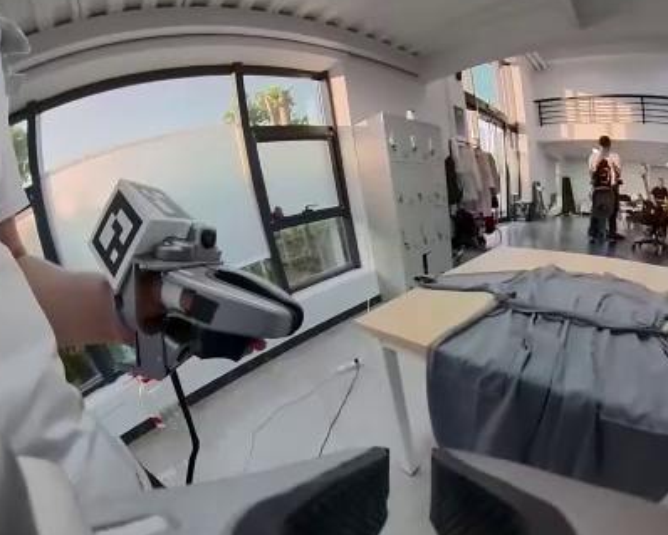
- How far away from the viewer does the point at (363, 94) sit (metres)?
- 2.535 metres
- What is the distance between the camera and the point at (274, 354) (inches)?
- 86.4 inches
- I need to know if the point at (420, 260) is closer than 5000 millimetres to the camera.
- Yes
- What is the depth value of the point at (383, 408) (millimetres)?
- 1244 millimetres
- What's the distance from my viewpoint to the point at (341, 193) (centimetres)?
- 281.8 centimetres
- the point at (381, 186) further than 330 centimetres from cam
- No
